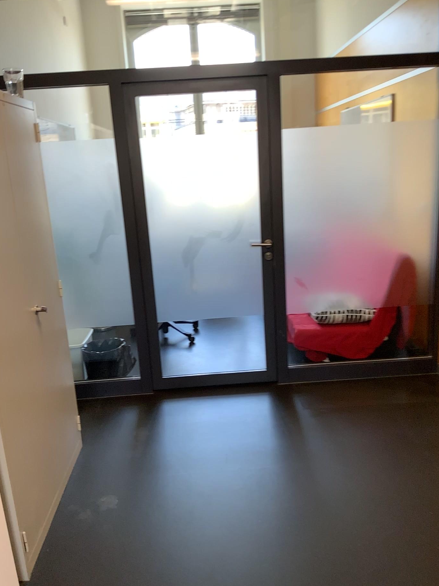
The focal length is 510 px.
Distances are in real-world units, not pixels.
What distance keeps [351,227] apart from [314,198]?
319 mm

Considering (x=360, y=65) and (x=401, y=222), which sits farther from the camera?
(x=401, y=222)

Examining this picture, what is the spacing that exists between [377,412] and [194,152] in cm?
201

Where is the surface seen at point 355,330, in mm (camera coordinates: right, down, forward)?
(981, 272, 3682)

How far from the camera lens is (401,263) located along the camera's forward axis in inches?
140

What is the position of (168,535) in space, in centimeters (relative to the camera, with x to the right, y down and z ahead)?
(-22, 105, 222)

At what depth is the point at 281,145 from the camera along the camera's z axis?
330 cm

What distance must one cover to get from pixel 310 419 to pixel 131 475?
1.12 metres

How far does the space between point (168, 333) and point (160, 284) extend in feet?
1.15

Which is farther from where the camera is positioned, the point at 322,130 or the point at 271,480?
the point at 322,130

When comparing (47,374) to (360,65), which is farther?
(360,65)

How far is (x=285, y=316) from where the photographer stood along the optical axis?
3.61 m

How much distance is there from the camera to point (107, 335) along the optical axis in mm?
3850

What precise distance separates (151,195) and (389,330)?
1.96m

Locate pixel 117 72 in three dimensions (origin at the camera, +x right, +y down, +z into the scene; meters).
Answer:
(-0.63, -1.35, 3.13)

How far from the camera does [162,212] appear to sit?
134 inches

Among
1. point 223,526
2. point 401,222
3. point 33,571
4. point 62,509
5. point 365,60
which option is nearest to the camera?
point 33,571

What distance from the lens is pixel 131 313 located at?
3.47 metres

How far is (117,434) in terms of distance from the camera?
10.2 feet

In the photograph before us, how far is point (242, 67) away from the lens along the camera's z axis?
10.4 ft

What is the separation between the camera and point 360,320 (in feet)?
12.0

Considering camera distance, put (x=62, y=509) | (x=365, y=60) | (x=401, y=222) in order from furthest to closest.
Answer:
(x=401, y=222) > (x=365, y=60) > (x=62, y=509)

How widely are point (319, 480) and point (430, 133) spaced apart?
2309 mm
